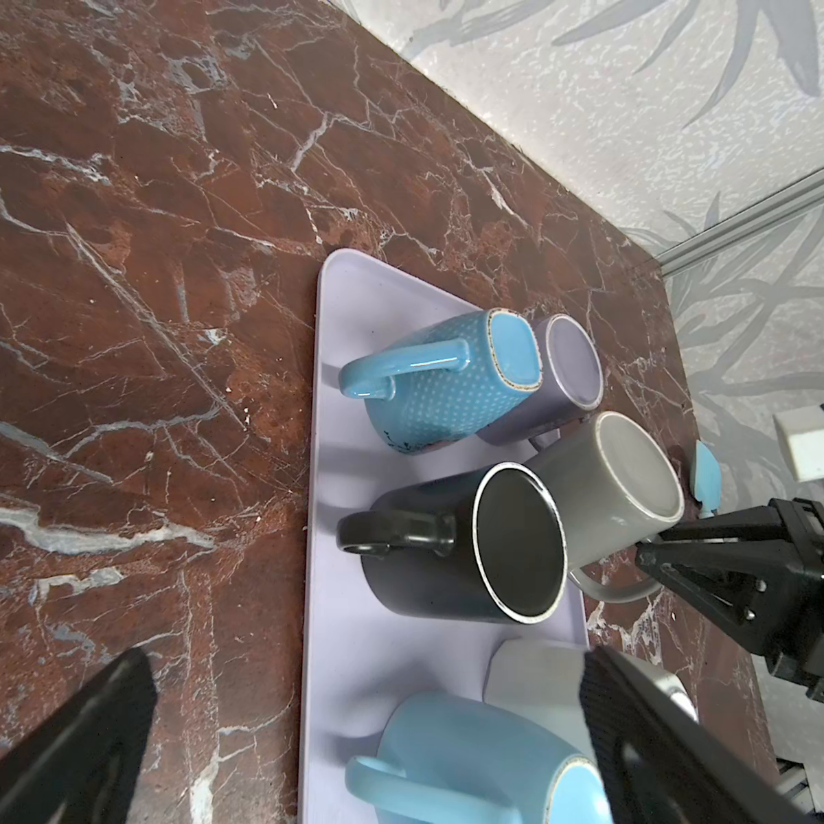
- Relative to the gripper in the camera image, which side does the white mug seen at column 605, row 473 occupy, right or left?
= right
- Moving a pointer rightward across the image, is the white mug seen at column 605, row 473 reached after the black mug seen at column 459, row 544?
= yes
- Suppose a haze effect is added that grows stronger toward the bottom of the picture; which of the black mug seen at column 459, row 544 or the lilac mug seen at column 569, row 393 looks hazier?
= the black mug
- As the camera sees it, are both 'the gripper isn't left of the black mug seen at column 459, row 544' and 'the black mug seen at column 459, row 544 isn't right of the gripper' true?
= no
